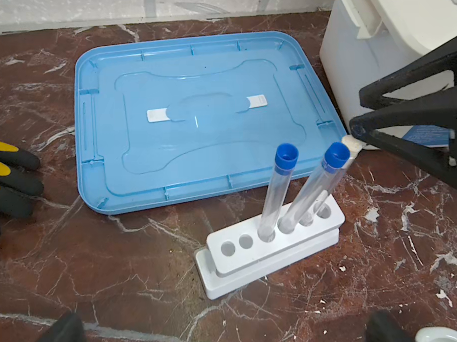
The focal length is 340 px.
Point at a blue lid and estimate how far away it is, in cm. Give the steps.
Location: (188, 108)
Opposite edges: (75, 133), (332, 106)
Size in pixels = sqrt((332 - 75)^2 + (133 - 106)^2) = 258 px
Physical size ≈ 34.3 cm
Distance = focal length * physical size / size in pixels = 340 * 34.3 / 258 = 45.2 cm
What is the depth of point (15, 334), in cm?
30.0
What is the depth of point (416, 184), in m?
0.436
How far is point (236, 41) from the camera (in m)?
0.538
